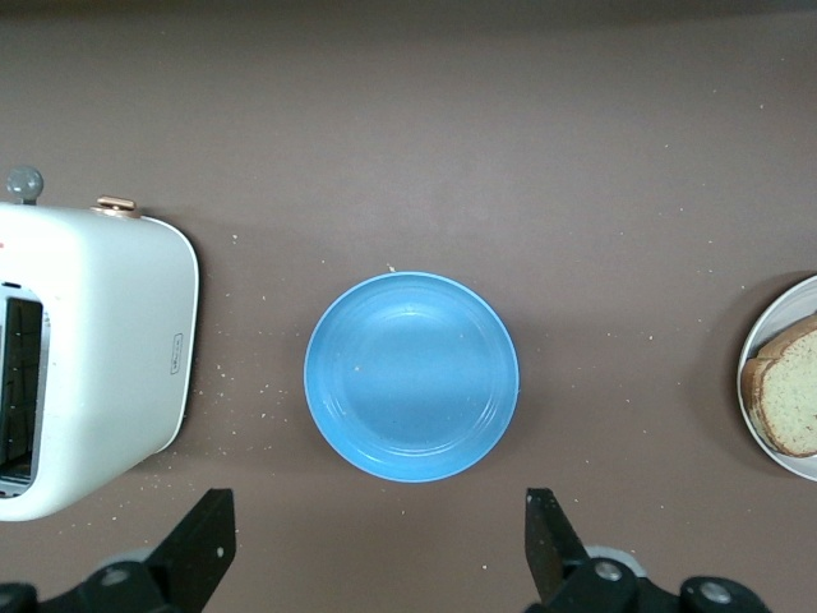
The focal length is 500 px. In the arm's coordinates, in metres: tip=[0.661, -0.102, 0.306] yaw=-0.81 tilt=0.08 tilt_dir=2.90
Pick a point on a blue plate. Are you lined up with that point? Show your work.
Blue plate: at (412, 369)
Spot straight below the gripper: (424, 335)
Offset right in the image ~ -0.011 m
Offset up in the image ~ -0.033 m
Image right, in the arm's axes = (cos(yaw), sin(yaw)) = (cos(-0.81), sin(-0.81)) = (0.689, -0.724)
Image up, in the arm's axes = (-sin(yaw), cos(yaw)) = (0.724, 0.689)
Move = offset right * image right + offset up * image up = -0.011 * (0.689, -0.724) + (-0.033) * (0.724, 0.689) = (-0.031, -0.015) m
New position = tip + move = (0.661, -0.102) + (-0.031, -0.015) = (0.630, -0.117) m
Distance to move = sqrt((-0.031)**2 + (-0.015)**2) = 0.034 m
Lined up (within 0.02 m)? 0.034 >= 0.02, so no
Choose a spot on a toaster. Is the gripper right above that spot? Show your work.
Toaster: at (100, 280)
Spot straight below the gripper: (424, 335)
Offset right in the image ~ -0.215 m
Offset up in the image ~ 0.064 m
Image right, in the arm's axes = (cos(yaw), sin(yaw)) = (cos(-0.81), sin(-0.81)) = (0.689, -0.724)
Image up, in the arm's axes = (-sin(yaw), cos(yaw)) = (0.724, 0.689)
Move = offset right * image right + offset up * image up = -0.215 * (0.689, -0.724) + 0.064 * (0.724, 0.689) = (-0.102, 0.200) m
New position = tip + move = (0.661, -0.102) + (-0.102, 0.200) = (0.559, 0.098) m
Distance to move = sqrt((-0.102)**2 + 0.200**2) = 0.225 m
Lined up (within 0.02 m)? 0.225 >= 0.02, so no
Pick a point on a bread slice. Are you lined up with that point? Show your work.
Bread slice: at (779, 382)
Spot straight below the gripper: (424, 335)
Offset right in the image ~ 0.308 m
Offset up in the image ~ -0.036 m
Image right, in the arm's axes = (cos(yaw), sin(yaw)) = (cos(-0.81), sin(-0.81)) = (0.689, -0.724)
Image up, in the arm's axes = (-sin(yaw), cos(yaw)) = (0.724, 0.689)
Move = offset right * image right + offset up * image up = 0.308 * (0.689, -0.724) + (-0.036) * (0.724, 0.689) = (0.186, -0.248) m
New position = tip + move = (0.661, -0.102) + (0.186, -0.248) = (0.847, -0.350) m
Distance to move = sqrt(0.186**2 + (-0.248)**2) = 0.310 m
Lined up (within 0.02 m)? 0.310 >= 0.02, so no
